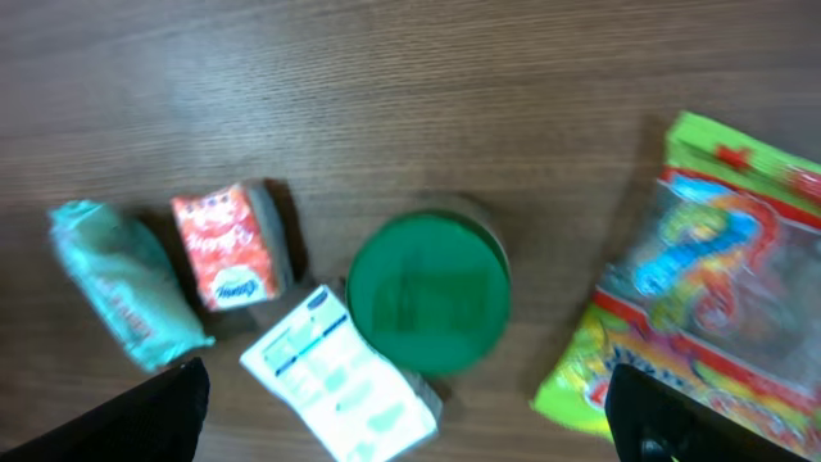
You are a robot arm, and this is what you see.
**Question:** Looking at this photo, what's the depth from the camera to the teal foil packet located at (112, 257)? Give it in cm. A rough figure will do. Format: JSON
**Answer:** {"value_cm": 24}

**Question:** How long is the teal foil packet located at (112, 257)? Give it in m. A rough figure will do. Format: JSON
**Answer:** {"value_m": 0.11}

